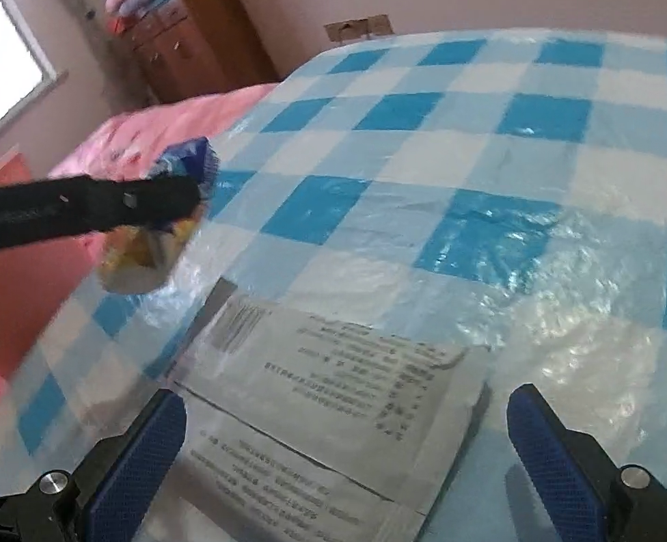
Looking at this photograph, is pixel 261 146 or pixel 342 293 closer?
pixel 342 293

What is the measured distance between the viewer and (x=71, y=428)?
0.22 m

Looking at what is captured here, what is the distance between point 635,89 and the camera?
21.0cm

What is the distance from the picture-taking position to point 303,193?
27.3 centimetres

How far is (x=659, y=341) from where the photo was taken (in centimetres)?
11.6

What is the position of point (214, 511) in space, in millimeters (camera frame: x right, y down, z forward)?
(-50, 98, 147)

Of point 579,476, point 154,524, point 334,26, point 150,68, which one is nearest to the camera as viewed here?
point 579,476

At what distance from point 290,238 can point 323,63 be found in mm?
306

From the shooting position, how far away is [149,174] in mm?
182

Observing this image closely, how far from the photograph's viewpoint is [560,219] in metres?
0.17

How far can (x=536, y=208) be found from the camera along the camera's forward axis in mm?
183

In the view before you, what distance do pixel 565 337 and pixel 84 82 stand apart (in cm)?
307.9

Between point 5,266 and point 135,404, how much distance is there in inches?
8.95

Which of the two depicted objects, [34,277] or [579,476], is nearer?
[579,476]

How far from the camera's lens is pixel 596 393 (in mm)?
118

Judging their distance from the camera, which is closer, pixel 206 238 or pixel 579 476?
pixel 579 476

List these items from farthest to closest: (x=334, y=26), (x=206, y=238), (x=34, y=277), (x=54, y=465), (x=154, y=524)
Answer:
(x=334, y=26) > (x=34, y=277) > (x=206, y=238) > (x=54, y=465) > (x=154, y=524)

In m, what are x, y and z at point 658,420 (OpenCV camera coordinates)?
(0.105, 0.049, 0.100)

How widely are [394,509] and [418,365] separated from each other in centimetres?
5.0

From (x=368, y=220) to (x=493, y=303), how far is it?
0.09 m

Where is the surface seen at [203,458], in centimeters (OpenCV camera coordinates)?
(-4.8, 6.9, 13.9)

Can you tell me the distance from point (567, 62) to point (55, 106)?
296.4cm

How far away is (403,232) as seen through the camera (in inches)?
8.24
